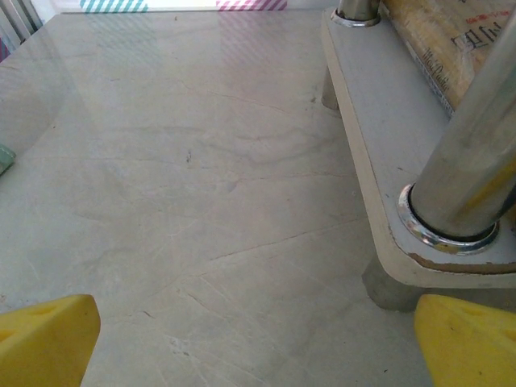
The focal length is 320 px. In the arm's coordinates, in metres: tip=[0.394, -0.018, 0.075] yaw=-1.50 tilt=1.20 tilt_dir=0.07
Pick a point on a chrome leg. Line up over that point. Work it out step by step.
Chrome leg: at (476, 161)
Going straight down, the gripper lands at: (257, 367)
Error right in the picture ≈ 0.056 m
Error up in the picture ≈ 0.021 m
Picture right, in the arm's axes = (cos(yaw), sin(yaw)) = (cos(-1.50), sin(-1.50)) = (0.071, -0.997)
Picture up, in the arm's axes = (-sin(yaw), cos(yaw)) = (0.997, 0.071)
Move = error right × picture right + error up × picture up = 0.056 × (0.071, -0.997) + 0.021 × (0.997, 0.071) = (0.025, -0.054) m
Target = tip + move = (0.394, -0.018) + (0.025, -0.054) = (0.419, -0.072) m
Distance to move = √(0.025² + (-0.054)²) = 0.060 m
Already lined up (within 0.02 m)? 0.060 ≥ 0.02, so no
